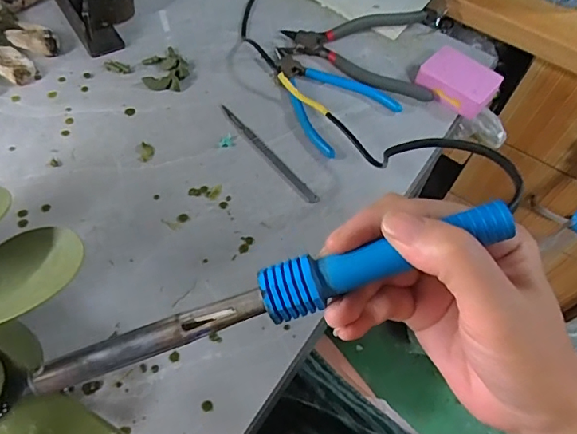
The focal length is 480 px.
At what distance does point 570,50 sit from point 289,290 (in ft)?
1.839

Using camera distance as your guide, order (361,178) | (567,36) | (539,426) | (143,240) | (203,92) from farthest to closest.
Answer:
1. (567,36)
2. (203,92)
3. (361,178)
4. (143,240)
5. (539,426)

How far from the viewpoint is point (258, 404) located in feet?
1.080

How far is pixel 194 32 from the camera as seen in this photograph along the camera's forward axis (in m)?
0.536

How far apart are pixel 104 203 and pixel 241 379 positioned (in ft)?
0.625

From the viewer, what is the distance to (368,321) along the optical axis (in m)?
0.216

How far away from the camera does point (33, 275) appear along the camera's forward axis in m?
0.215

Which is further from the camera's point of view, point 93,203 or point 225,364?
point 93,203

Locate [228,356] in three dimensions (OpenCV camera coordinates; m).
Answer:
(-0.043, 0.101, 0.346)

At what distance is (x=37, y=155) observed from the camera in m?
0.429

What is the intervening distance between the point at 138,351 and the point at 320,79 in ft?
1.223

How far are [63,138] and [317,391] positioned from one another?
37.7 centimetres

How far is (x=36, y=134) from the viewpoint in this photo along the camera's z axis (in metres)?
0.443

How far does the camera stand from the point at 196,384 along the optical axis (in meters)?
0.334

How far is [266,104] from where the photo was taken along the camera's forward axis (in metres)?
0.490

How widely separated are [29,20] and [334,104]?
0.352 meters

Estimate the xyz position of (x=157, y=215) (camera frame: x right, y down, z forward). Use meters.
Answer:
(-0.111, -0.001, 0.405)

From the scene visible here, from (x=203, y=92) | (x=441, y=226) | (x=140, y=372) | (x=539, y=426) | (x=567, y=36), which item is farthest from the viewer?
(x=567, y=36)

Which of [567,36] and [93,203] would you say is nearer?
[93,203]

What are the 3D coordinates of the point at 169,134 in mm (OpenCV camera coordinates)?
(-112, -78, 451)

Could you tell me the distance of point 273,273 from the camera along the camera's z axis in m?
0.209

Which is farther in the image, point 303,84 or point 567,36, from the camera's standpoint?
point 567,36

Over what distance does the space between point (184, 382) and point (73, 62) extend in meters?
0.357
